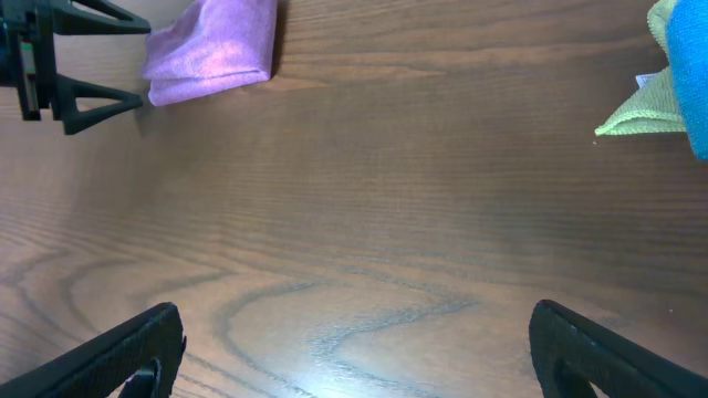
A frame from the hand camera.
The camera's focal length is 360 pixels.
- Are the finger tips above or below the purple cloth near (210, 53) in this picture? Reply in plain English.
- The finger tips appear below the purple cloth near (210, 53) in the picture.
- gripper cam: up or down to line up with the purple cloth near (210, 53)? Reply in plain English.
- In the camera picture, the jaws need to travel toward the purple cloth by going up.
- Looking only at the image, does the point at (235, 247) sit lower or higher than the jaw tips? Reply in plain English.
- The point at (235, 247) is higher in the image.
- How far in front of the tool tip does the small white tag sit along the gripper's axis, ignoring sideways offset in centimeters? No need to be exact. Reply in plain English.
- The approach depth from the fingertips to the small white tag is about 18 centimeters.
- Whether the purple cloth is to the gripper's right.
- no
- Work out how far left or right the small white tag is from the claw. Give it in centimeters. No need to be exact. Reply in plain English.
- The left-right offset of the small white tag with respect to the end effector is 19 centimeters to the right.
